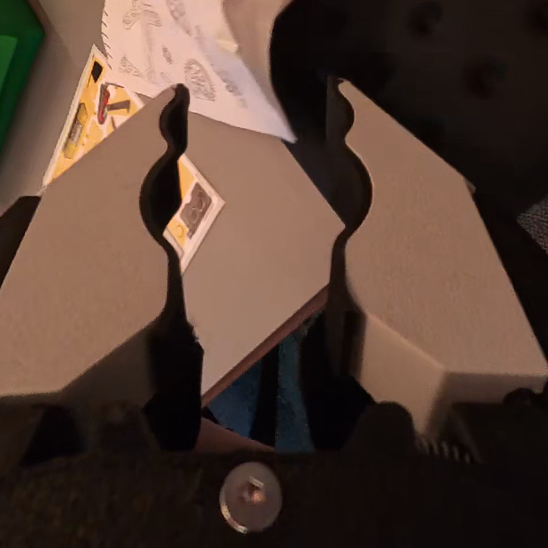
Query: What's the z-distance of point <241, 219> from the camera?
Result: 23.5 cm
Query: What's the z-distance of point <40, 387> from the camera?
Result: 6.8 cm
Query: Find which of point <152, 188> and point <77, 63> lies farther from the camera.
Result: Point <77, 63>
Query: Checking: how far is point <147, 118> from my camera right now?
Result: 10.9 cm
